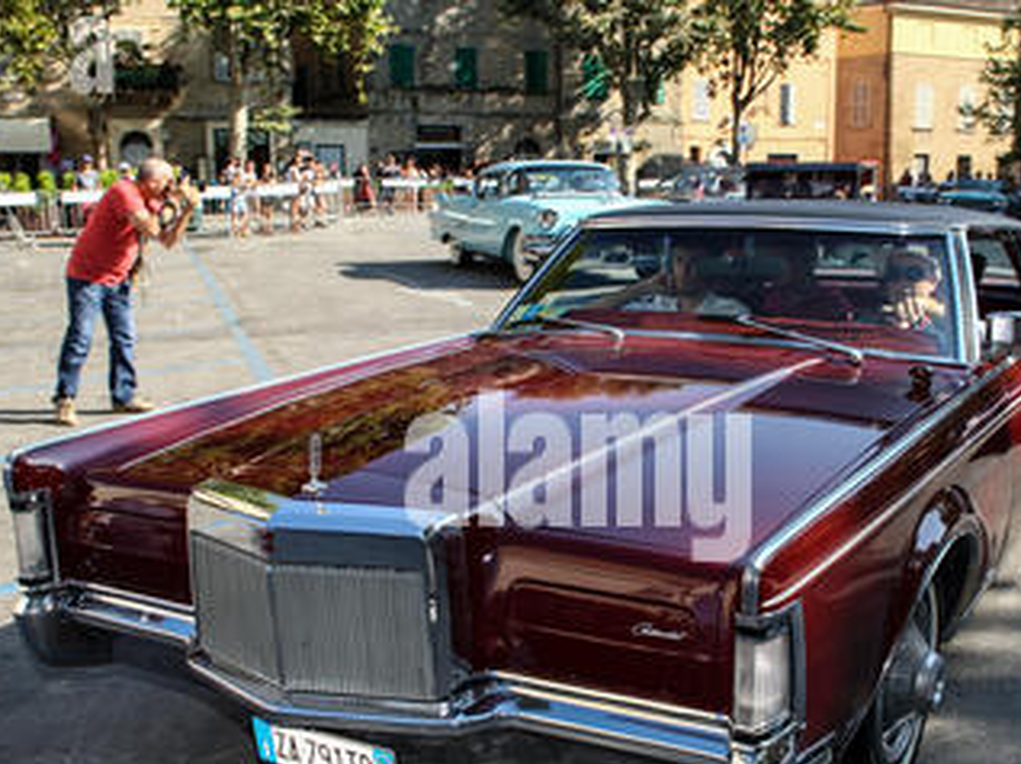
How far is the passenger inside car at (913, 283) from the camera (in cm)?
423.8
